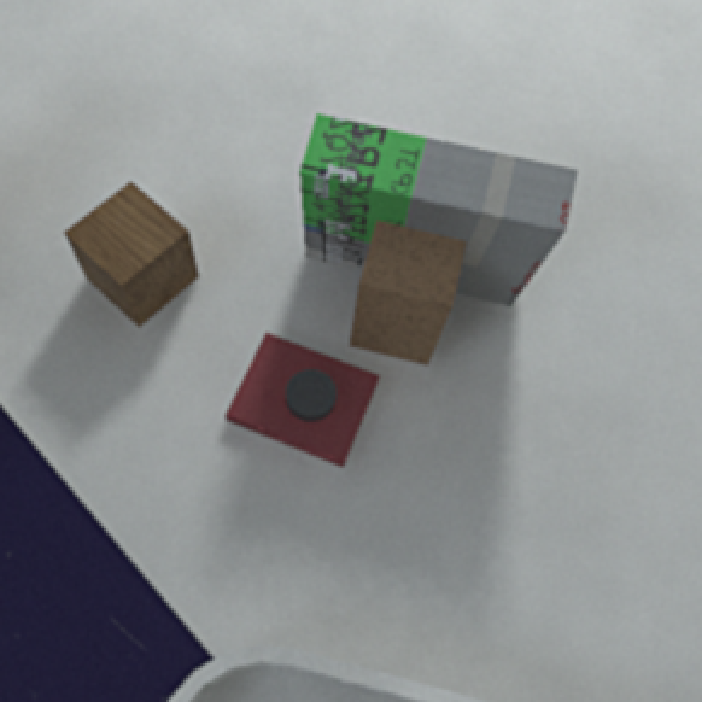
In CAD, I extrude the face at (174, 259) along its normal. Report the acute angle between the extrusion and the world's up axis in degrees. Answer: 89 degrees
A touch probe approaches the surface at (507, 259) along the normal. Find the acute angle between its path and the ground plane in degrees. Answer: 10 degrees
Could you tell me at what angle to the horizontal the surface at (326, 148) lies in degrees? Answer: 10 degrees
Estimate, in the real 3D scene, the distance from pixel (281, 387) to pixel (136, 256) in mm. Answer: 94 millimeters
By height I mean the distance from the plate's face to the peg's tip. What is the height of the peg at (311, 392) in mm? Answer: 8 millimeters
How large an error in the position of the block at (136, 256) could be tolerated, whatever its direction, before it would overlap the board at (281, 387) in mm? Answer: 52 millimeters
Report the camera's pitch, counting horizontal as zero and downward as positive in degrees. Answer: 64 degrees
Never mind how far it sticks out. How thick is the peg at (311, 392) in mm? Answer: 25 millimeters
